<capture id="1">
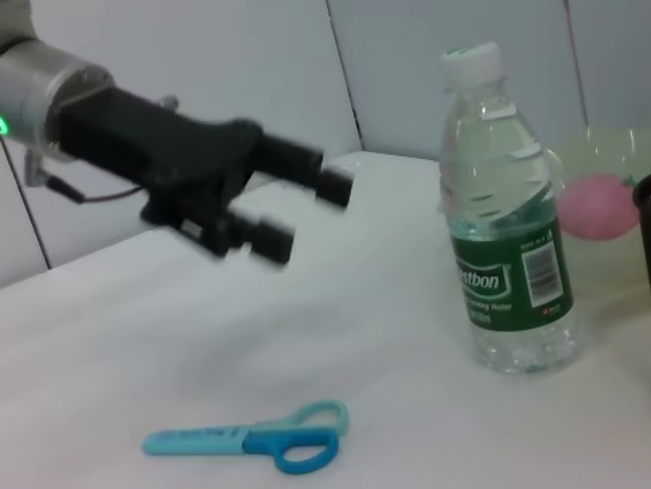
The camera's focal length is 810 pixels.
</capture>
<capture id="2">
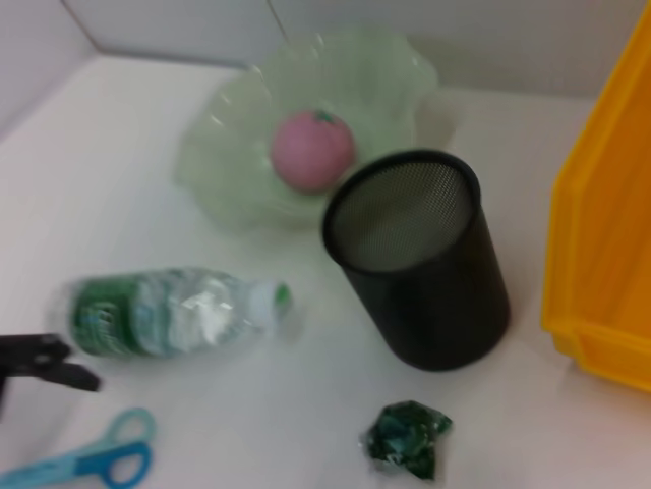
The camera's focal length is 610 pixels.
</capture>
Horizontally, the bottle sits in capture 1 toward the right.
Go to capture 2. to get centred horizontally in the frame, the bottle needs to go right.
